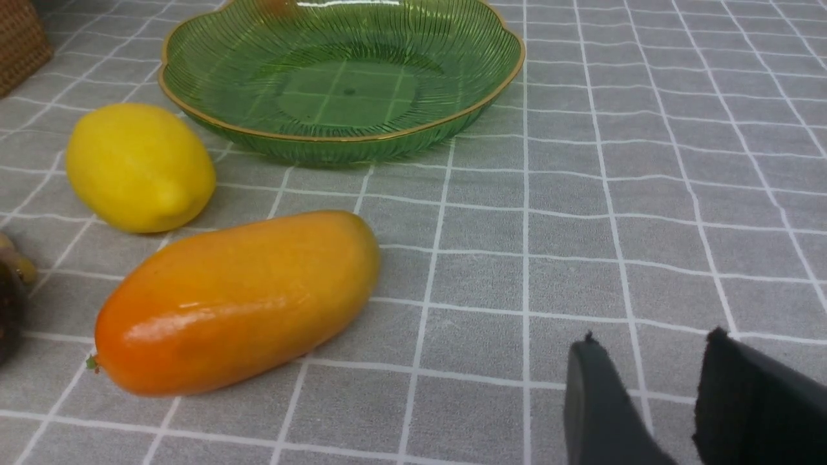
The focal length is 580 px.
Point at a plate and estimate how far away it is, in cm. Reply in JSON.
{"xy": [334, 82], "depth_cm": 44.3}
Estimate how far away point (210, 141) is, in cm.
38.5
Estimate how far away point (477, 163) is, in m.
0.371
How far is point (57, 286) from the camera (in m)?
0.292
